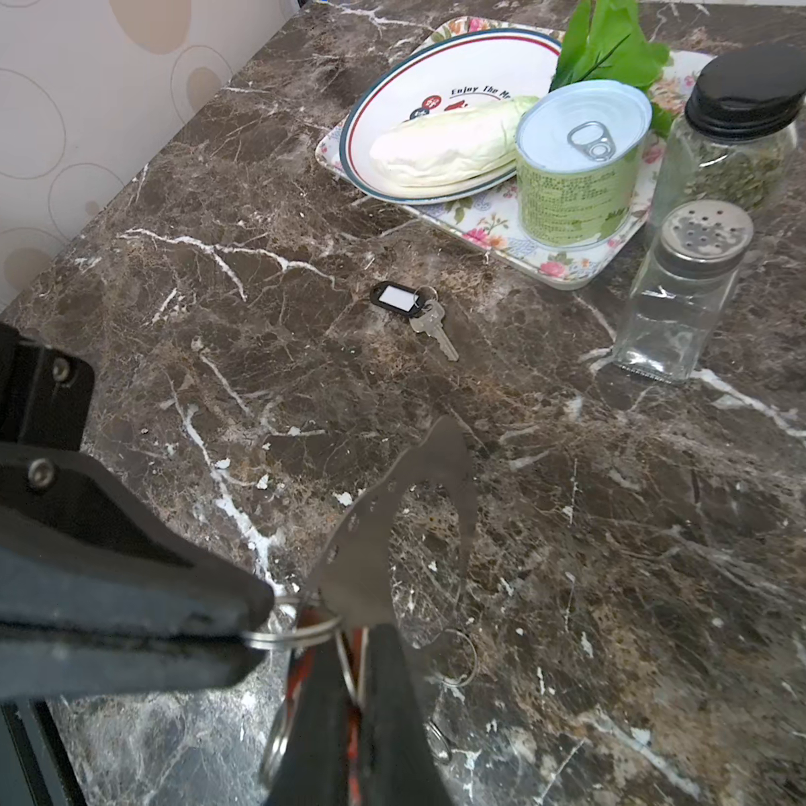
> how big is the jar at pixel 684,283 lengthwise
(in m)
Approx. 0.088 metres.
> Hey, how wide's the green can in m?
Approx. 0.072 metres.
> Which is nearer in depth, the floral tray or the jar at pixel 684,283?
The jar.
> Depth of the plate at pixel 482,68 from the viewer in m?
Approx. 0.410 metres.
